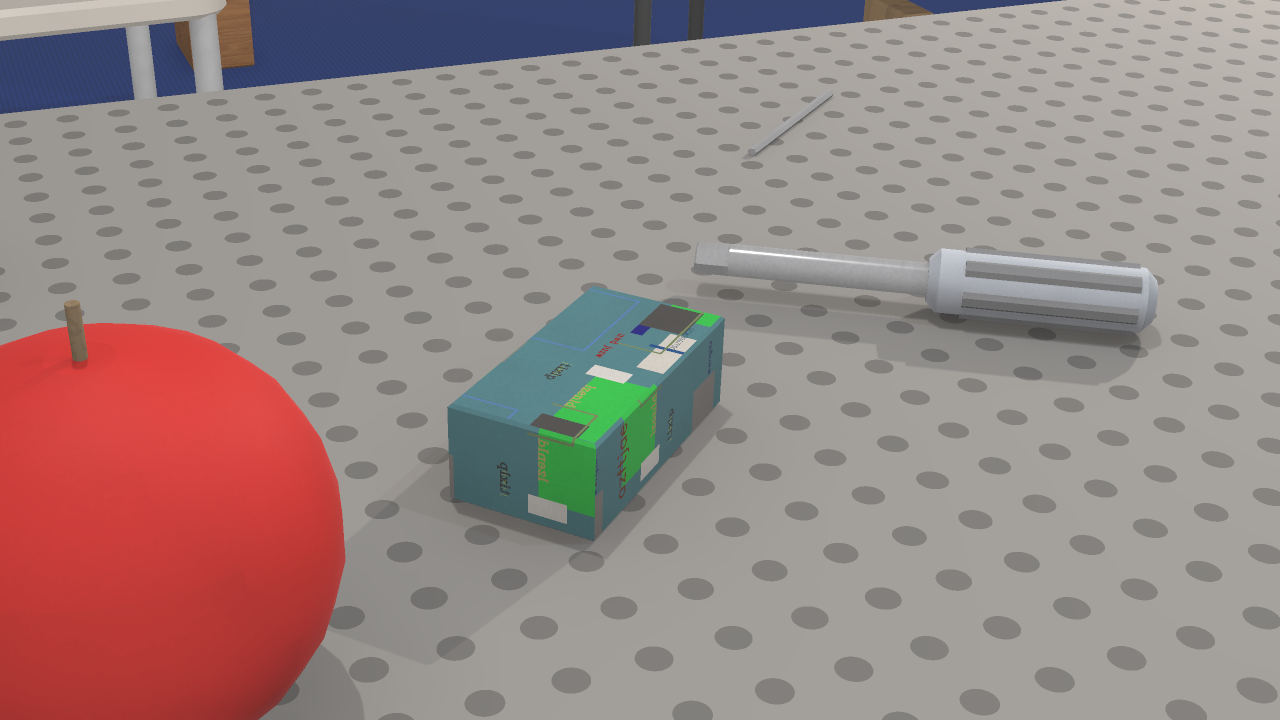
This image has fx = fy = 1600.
depth check: the screwdriver at (967, 283) vs the box at (585, 411), which is farther
Answer: the screwdriver
Is the point at (16, 374) nearer to the camera than the point at (979, 636), or the other way round?
Answer: the point at (16, 374)
In this picture, how far from the camera is the point at (1055, 135) (m)?
Answer: 0.596 m
Estimate, in the real 3D scene, the distance from the point at (74, 436) to the point at (16, 374). Give it in m.
Answer: 0.020 m
how far is the box at (585, 411) from the screwdriver at (967, 283) in real life
Give it in m.
Answer: 0.143 m
hey which is further back, the point at (74, 436) or the point at (489, 365)
Answer: the point at (489, 365)
What's the distance to the point at (694, 235) from the camera position (m)?
Answer: 0.506 m
Is the point at (597, 36) out past 1.3 m from the camera? Write 1 for yes and 0 for no.
Answer: 1
